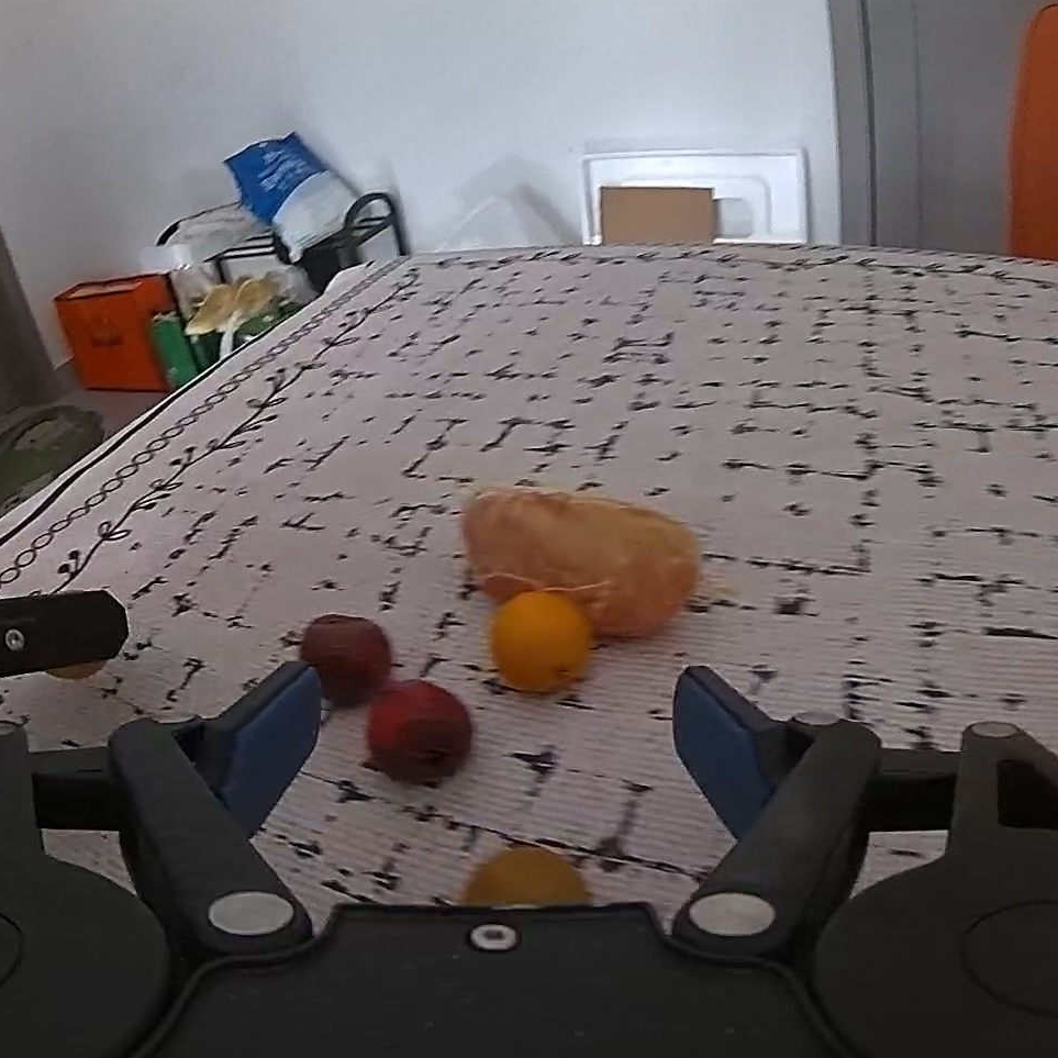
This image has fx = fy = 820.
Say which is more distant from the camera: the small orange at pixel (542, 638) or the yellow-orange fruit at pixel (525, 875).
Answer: The small orange.
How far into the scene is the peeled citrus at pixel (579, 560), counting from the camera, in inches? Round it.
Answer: 8 inches.
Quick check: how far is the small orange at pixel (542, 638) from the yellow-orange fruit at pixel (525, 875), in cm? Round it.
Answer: 7 centimeters.
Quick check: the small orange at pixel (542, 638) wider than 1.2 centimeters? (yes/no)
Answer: Yes.
